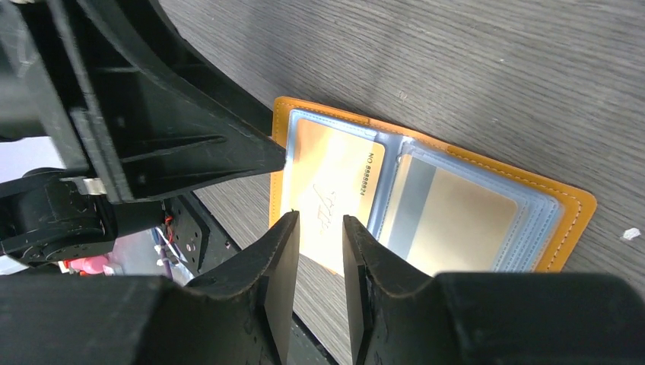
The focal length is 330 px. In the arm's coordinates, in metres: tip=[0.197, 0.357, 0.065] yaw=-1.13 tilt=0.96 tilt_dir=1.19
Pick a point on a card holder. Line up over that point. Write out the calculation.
Card holder: at (525, 239)
Going straight down, the gripper lands at: (367, 203)
Error right in the picture ~ 0.074 m
Error up in the picture ~ 0.000 m
Picture right, in the arm's axes = (cos(yaw), sin(yaw)) = (cos(-1.13), sin(-1.13)) = (0.427, -0.904)
Picture up, in the arm's axes = (-sin(yaw), cos(yaw)) = (0.904, 0.427)
Move = error right * picture right + error up * picture up = 0.074 * (0.427, -0.904) + 0.000 * (0.904, 0.427) = (0.032, -0.067) m
New position = tip + move = (0.197, 0.357) + (0.032, -0.067) = (0.229, 0.290) m
Length of the move = sqrt(0.032**2 + (-0.067)**2) = 0.074 m
Lined up before moving (within 0.02 m)? 0.074 >= 0.02, so no
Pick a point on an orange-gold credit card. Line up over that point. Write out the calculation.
Orange-gold credit card: at (332, 174)
Going straight down, the gripper lands at: (367, 203)
Error right in the picture ~ -0.020 m
Error up in the picture ~ 0.013 m
Picture right, in the arm's axes = (cos(yaw), sin(yaw)) = (cos(-1.13), sin(-1.13)) = (0.427, -0.904)
Picture up, in the arm's axes = (-sin(yaw), cos(yaw)) = (0.904, 0.427)
Move = error right * picture right + error up * picture up = -0.020 * (0.427, -0.904) + 0.013 * (0.904, 0.427) = (0.003, 0.024) m
New position = tip + move = (0.197, 0.357) + (0.003, 0.024) = (0.200, 0.381) m
Length of the move = sqrt(0.003**2 + 0.024**2) = 0.024 m
Lined up before moving (within 0.02 m)? 0.024 >= 0.02, so no
